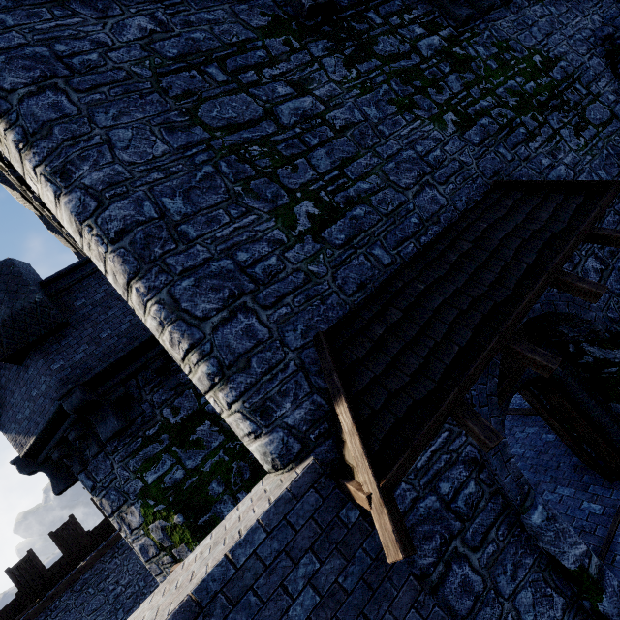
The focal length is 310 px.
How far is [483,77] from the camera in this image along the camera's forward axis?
20.1 feet

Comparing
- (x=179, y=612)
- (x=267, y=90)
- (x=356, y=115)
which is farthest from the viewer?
(x=356, y=115)

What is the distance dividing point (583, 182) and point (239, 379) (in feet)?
19.3

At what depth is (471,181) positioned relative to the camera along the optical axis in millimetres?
5172

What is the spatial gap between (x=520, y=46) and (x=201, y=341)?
29.9ft

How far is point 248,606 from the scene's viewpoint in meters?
2.74

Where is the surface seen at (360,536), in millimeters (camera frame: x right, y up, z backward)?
(512, -2276, -3119)

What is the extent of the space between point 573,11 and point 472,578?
12526mm

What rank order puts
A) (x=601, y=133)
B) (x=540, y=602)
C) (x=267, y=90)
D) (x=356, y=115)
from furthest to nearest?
(x=601, y=133) > (x=356, y=115) > (x=267, y=90) > (x=540, y=602)

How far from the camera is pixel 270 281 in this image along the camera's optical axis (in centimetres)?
379

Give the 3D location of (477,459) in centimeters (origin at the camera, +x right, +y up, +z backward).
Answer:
(204, -183, -378)

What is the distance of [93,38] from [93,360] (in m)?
5.88

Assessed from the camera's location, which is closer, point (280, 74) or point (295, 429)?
point (295, 429)

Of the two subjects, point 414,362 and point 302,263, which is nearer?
point 414,362

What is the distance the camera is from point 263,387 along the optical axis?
3439 millimetres

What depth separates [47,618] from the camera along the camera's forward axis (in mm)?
13008

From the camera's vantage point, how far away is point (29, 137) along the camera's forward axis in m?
3.68

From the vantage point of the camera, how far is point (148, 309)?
3.60 metres

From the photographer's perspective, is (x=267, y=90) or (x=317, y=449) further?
(x=267, y=90)

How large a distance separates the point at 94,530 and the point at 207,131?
1912cm

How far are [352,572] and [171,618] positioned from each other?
162 centimetres

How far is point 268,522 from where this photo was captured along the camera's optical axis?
2959 mm

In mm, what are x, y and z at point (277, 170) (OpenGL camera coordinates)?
(-449, 1922, -4285)
